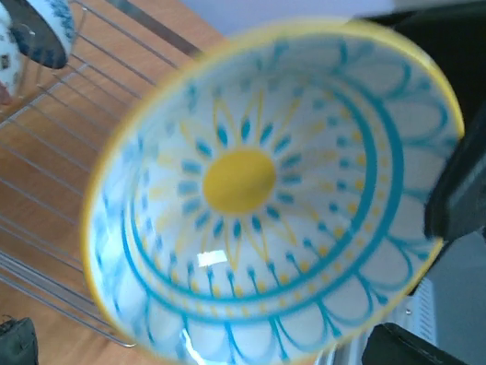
> Measure the width of the bowl located at x=252, y=217 from the image. A rough figure will do. Don't use digits.
One hundred twenty millimetres.
